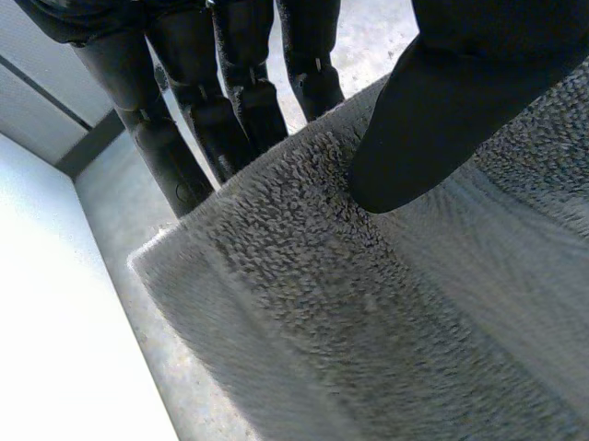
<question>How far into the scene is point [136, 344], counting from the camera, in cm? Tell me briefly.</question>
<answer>Seen from the camera, point [136, 344] lies at a depth of 161.8 centimetres.</answer>
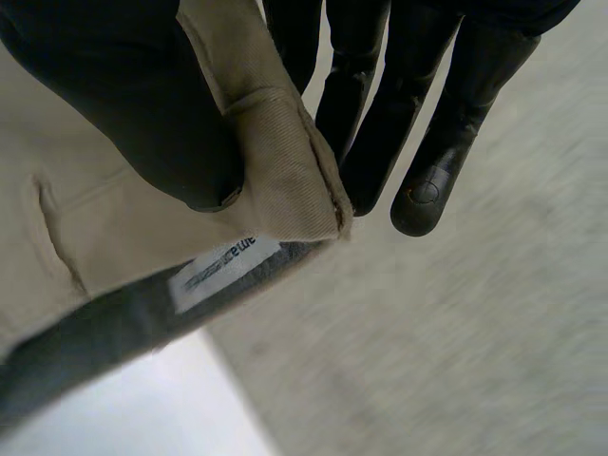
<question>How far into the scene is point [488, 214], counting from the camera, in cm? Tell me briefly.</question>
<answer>Seen from the camera, point [488, 214] lies at a depth of 57.1 centimetres.</answer>
